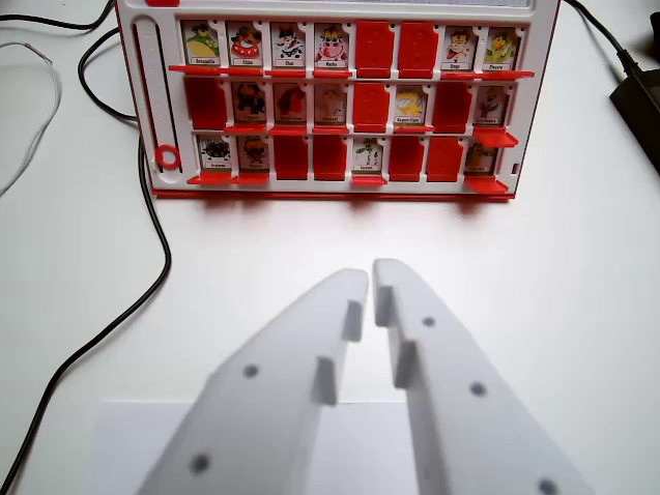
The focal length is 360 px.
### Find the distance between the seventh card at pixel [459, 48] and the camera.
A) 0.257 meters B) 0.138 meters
A)

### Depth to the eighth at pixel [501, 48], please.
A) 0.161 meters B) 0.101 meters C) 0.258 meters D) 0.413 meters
C)

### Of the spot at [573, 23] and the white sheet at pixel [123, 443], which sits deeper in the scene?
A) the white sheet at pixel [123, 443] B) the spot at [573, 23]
B)

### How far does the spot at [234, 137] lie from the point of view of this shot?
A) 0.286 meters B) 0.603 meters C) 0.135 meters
A)

